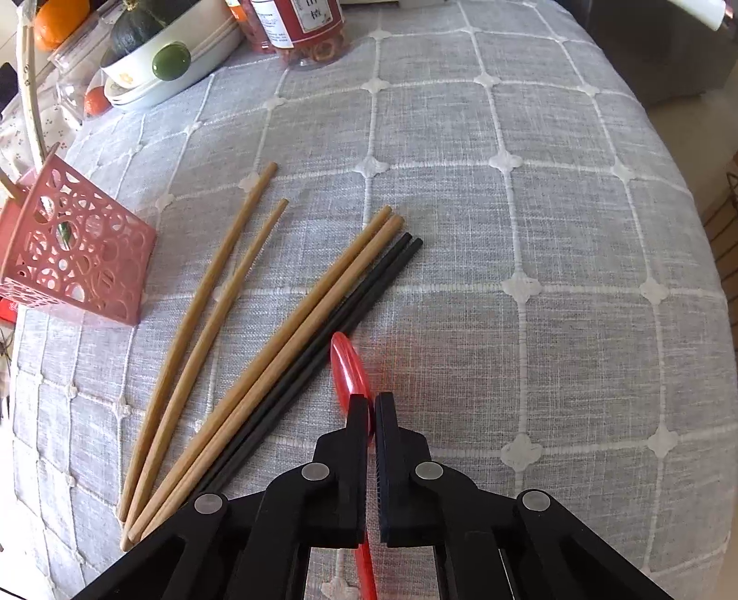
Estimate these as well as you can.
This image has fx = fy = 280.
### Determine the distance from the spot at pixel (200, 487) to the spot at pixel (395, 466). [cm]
About 11.5 centimeters apart.

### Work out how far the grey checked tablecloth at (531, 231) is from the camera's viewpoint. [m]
About 0.143 meters from the camera.

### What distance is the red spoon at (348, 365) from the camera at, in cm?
The depth is 13.0 centimeters.

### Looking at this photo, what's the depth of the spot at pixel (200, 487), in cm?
About 13.5 centimeters.

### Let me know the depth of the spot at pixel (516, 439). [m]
Looks like 0.121 meters.

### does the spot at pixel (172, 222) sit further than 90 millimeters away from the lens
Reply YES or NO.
YES

